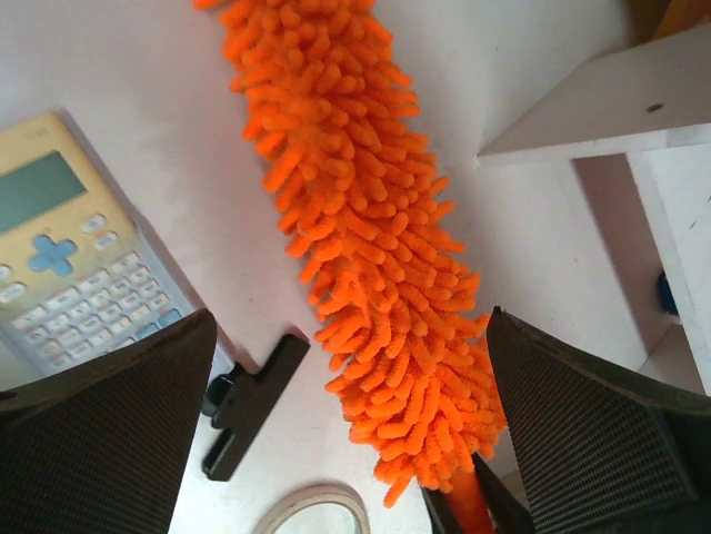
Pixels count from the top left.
How far is pixel [249, 184] from where the picture was taken (cm)?
=> 26.4 centimetres
How far is pixel [641, 240] from where the picture was taken (cm)?
=> 45.4 centimetres
How far is pixel [64, 375] from where the picture was taken (cm)?
=> 9.0 centimetres
How far is pixel [372, 165] from where the picture was taken (cm)?
=> 21.5 centimetres
How far is pixel [676, 117] from where the picture was taken (cm)?
=> 22.4 centimetres
How far is pixel [307, 407] from where the picture was taken (cm)?
=> 29.9 centimetres
what depth is pixel [564, 211] at
Measure in cm.
=> 39.5 centimetres
Measure how far pixel [249, 184] and pixel [641, 240] are from each other. Measure in cm.
=> 41.2 centimetres
